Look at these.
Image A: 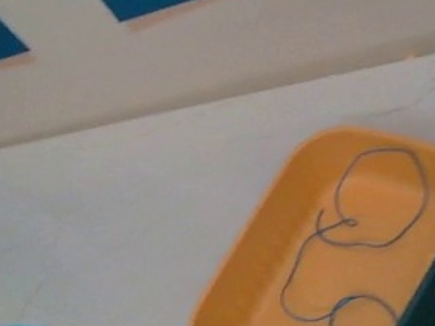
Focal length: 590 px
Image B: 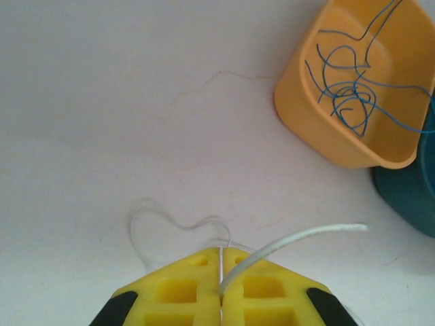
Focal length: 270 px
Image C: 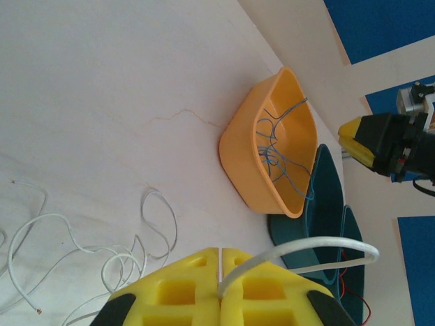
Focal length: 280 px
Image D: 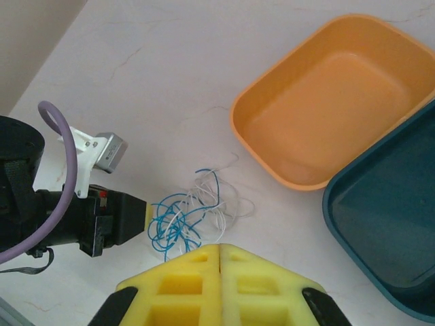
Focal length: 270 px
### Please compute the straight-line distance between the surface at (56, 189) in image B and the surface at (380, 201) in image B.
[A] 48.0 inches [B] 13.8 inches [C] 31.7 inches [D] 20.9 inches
[B]

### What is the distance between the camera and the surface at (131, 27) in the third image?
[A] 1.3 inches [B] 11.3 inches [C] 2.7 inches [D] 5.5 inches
[B]

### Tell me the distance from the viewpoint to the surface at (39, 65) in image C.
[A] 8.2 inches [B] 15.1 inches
[A]

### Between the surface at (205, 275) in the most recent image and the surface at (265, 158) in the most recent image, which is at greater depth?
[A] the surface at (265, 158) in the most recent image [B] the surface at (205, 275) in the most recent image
[A]

